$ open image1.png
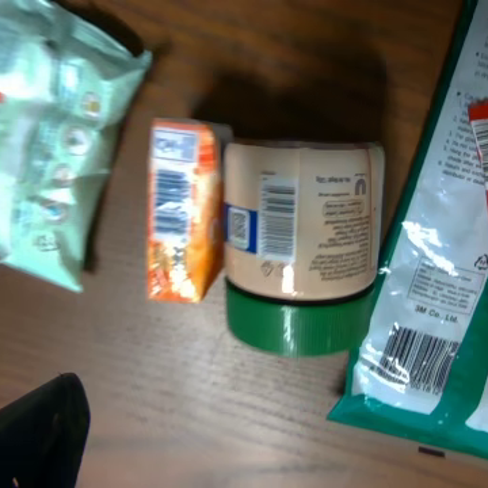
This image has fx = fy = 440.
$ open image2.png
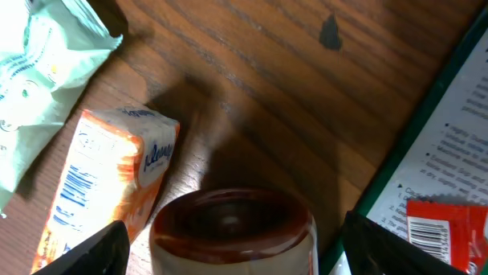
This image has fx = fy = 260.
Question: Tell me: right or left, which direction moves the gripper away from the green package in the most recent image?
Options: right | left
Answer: right

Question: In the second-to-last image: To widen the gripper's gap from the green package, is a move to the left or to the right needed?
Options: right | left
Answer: right

